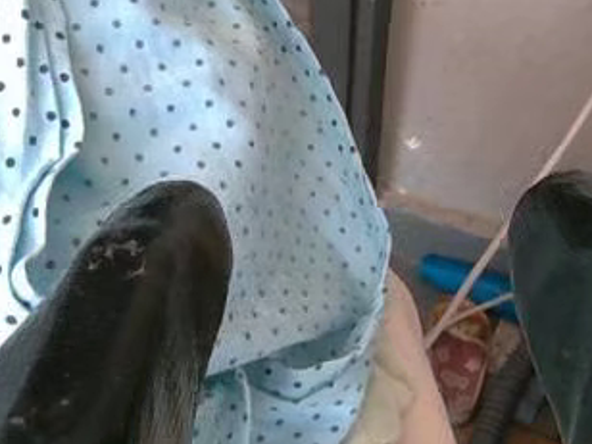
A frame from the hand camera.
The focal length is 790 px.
> 7.3 centimetres: is the spot at pixel (208, 127) farther than that from the camera?
A) Yes
B) No
A) Yes
> Would you say the spot at pixel (427, 125) is behind the spot at pixel (310, 200), depth-wise, from the camera's view?
A) No
B) Yes
B) Yes
> Given the spot at pixel (500, 98) and the spot at pixel (291, 123), return the one farther from the camera.
A) the spot at pixel (500, 98)
B) the spot at pixel (291, 123)
A) the spot at pixel (500, 98)
> how far away is the spot at pixel (500, 98) from the spot at pixel (208, 127)
A) 68.0 centimetres
B) 40.1 centimetres
A) 68.0 centimetres
> What's the as-the-crow-flies distance from the spot at pixel (310, 200) to the spot at pixel (235, 12)?
A) 2.0 centimetres
B) 5.3 centimetres
C) 3.2 centimetres
D) 8.7 centimetres
B) 5.3 centimetres
